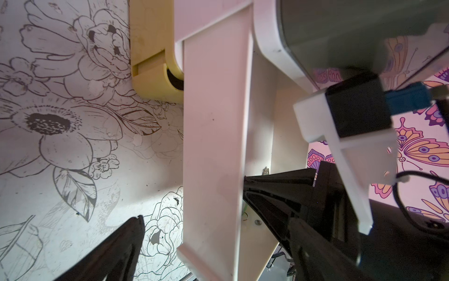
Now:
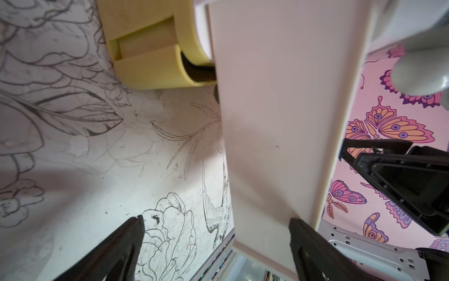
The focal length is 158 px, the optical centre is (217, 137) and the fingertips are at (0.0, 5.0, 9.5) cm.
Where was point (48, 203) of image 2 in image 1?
[120, 170]
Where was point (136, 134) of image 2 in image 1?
[168, 137]
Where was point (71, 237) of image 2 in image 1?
[128, 195]
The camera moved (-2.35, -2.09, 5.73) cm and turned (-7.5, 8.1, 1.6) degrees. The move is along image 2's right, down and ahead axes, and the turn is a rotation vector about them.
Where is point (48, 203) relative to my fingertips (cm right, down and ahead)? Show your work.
Same point in image 1: (120, 170)
Lens distortion: small
Without the rotation = (120, 170) rotated by (7.5, -8.1, -1.6) degrees = (89, 154)
Disparity in y = 154 − 203 = -49 px
Pixels from centre = 154 − 137 = 17 px
Depth = (focal length × move down − pixels from centre × move ahead) / disparity = (158 × (-2.09) − 17 × 5.73) / (-49) = (-330.22 − 97.41) / (-49) = -427.63 / (-49) = 8.7 cm
Right of the camera ≈ -9.4 cm
Down from the camera ≈ 3.4 cm
Offset = (right, down, depth) − fingertips = (-9.4, 3.4, 8.7) − (0.0, 5.0, 9.5) = (-9.4, -1.6, -0.8) cm
Between the fingers? no
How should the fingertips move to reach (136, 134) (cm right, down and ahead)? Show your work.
Same point in image 1: (168, 137)
Lens distortion: small
Without the rotation = (168, 137) rotated by (7.5, -8.1, -1.6) degrees = (141, 117)
Disparity in y = 117 − 134 = -17 px
Pixels from centre = 117 − 137 = -20 px
Depth = (focal length × move down − pixels from centre × move ahead) / disparity = (158 × (-2.09) − (-20) × 5.73) / (-17) = (-330.22 − (-114.6)) / (-17) = -215.62 / (-17) = 12.7 cm
Right of the camera = (x − centre x) × depth / focal length = (136 − 217) × 12.7 / 158 = -6.5 cm
Down from the camera = (y − centre y) × depth / focal length = (134 − 137) × 12.7 / 158 = -0.2 cm
Offset = (right, down, depth) − fingertips = (-6.5, -0.2, 12.7) − (0.0, 5.0, 9.5) = (-6.5, -5.2, 3.2) cm
Between the fingers? no
